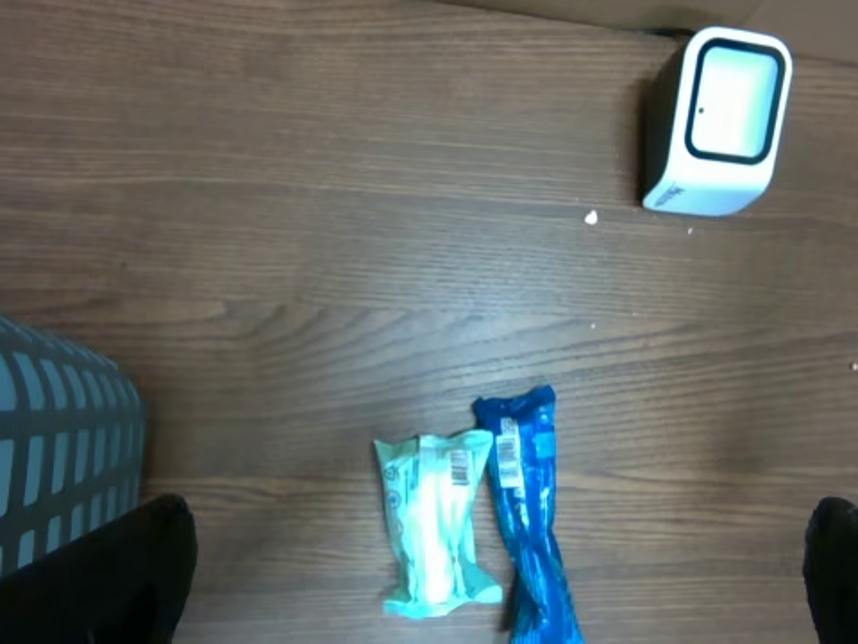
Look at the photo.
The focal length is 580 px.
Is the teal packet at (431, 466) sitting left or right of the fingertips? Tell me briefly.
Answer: My answer: left.
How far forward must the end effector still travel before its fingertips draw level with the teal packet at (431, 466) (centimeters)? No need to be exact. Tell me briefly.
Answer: Around 24 cm forward.
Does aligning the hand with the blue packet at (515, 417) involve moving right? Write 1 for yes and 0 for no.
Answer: 1
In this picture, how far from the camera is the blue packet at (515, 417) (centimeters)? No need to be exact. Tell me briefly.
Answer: 42 cm or so.
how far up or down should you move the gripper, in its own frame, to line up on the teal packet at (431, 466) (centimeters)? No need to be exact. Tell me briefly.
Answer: Go 19 cm down.
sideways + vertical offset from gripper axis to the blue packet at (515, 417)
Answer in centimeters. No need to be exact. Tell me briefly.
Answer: Shift 2 cm right and 18 cm down.
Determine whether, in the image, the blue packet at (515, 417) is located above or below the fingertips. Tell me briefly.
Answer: In the image, the blue packet at (515, 417) is above the fingertips.
